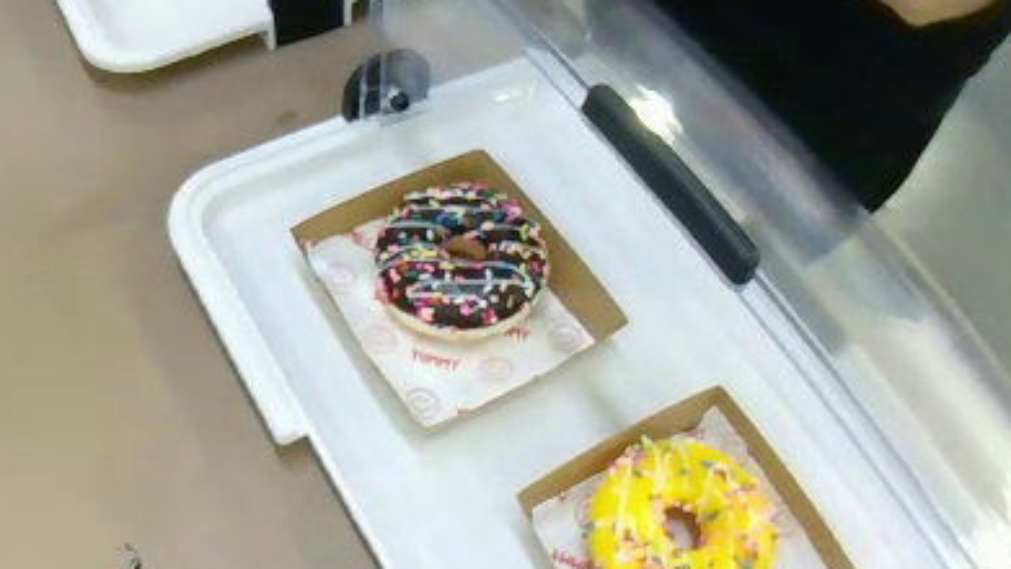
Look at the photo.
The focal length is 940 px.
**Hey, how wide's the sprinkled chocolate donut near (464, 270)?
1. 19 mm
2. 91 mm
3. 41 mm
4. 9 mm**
2

